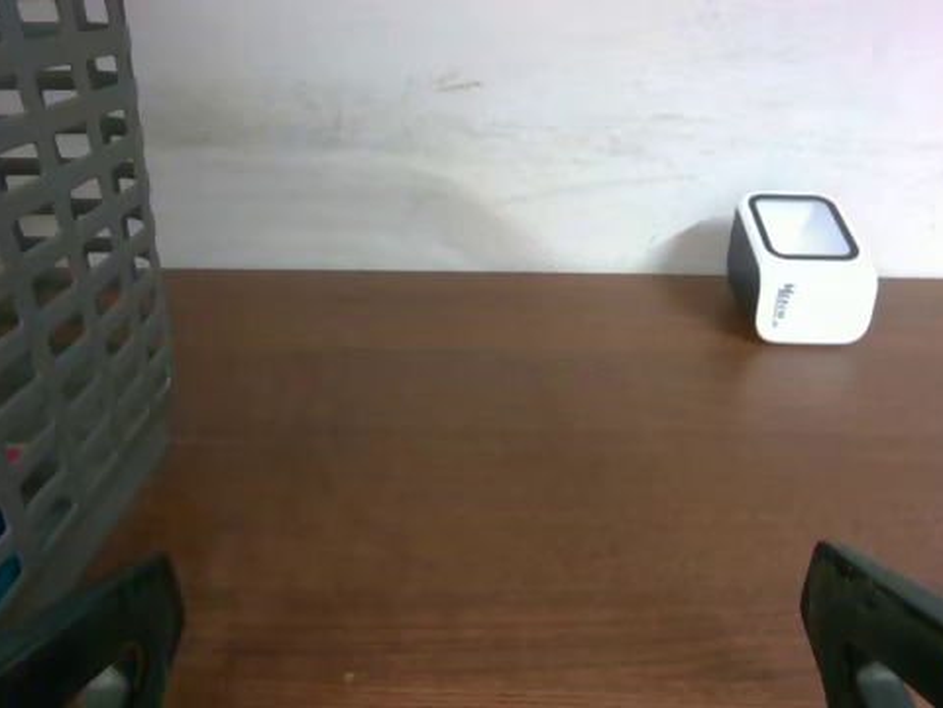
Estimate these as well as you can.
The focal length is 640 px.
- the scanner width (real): 118 mm.
